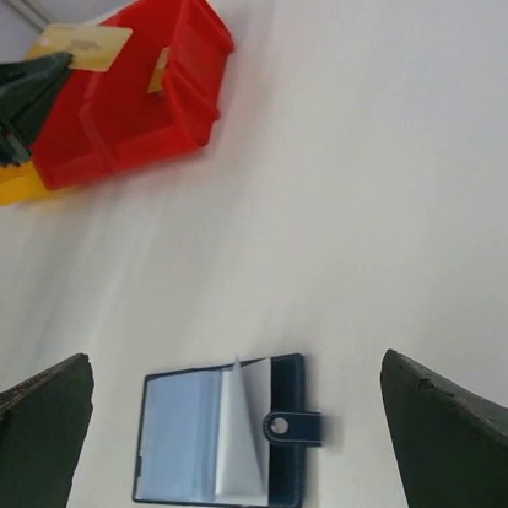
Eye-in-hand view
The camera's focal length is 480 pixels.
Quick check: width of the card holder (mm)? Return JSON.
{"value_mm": 101}
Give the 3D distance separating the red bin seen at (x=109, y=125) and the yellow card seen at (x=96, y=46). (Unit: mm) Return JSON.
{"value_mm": 118}
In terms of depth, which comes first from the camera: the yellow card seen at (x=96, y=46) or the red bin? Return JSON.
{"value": "yellow card"}
